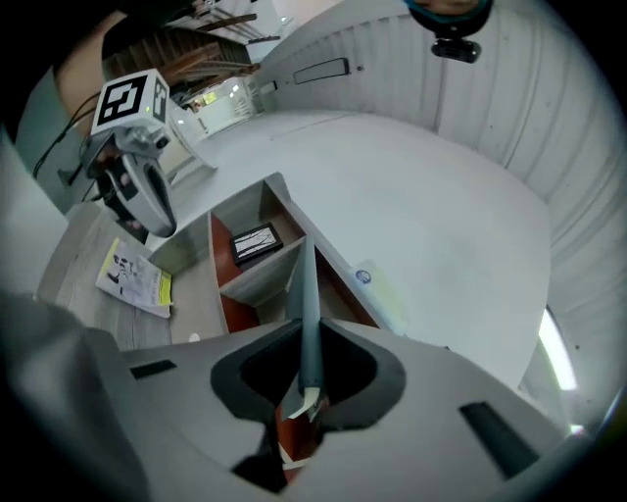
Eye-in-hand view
**Determine whether the point at (257, 146) is located at a distance greater than 250 cm from the camera. (yes/no)**
No.

**Determine whether the point at (365, 350) is located at a distance greater than 4 cm from the camera. (yes/no)**
Yes.

**Determine whether the point at (288, 273) is located at a distance greater than 20 cm from the camera. (yes/no)**
Yes.

**Determine whether the point at (273, 127) is located at a distance greater than 60 cm from the camera. (yes/no)**
Yes.

**Determine whether the point at (289, 136) is located at a distance greater than 50 cm from the camera. (yes/no)**
Yes.

**Determine whether the point at (367, 271) is located at a distance greater than 40 cm from the camera. (yes/no)**
No.

**Say the depth of the point at (263, 138).**
Around 125.2 cm.

**Taking depth into account, what's the distance between the point at (288, 273) and the point at (263, 138)?**
Around 155.9 cm.

